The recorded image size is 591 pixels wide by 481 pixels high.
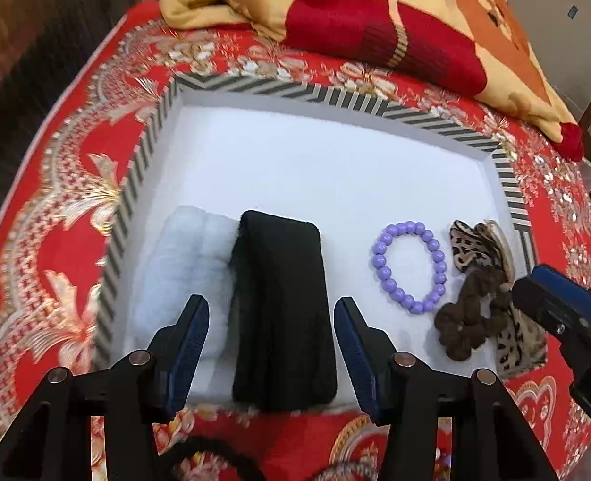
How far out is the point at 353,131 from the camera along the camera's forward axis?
0.24m

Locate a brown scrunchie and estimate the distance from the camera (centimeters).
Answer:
[469, 322], 17.6 centimeters

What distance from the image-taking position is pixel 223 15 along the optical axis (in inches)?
10.77

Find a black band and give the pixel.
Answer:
[283, 303]

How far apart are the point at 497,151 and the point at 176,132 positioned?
0.32 meters

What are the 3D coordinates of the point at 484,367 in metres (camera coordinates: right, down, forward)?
(0.159, 0.104, 0.187)

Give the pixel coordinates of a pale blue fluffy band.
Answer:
[184, 266]

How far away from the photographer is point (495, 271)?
190 mm

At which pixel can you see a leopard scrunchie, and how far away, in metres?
(482, 247), 0.207 metres

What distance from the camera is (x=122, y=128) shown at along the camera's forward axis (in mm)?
206

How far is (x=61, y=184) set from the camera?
0.18 m

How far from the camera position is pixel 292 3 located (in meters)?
0.26

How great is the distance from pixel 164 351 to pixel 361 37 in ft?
1.12

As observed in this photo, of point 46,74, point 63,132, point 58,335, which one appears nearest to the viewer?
point 58,335

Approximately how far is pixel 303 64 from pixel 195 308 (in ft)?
0.92

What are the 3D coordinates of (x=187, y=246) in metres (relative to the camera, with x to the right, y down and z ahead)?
(-0.055, 0.003, 0.142)

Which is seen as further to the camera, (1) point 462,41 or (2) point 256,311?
(1) point 462,41

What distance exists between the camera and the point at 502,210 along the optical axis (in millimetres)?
242

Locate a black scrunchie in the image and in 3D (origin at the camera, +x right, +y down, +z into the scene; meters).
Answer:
(217, 476), at (-0.044, 0.146, 0.132)

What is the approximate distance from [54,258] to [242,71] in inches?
9.52

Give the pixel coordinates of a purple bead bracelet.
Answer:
[408,266]

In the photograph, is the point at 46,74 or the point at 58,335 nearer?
the point at 58,335

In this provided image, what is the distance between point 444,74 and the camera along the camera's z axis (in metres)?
0.29
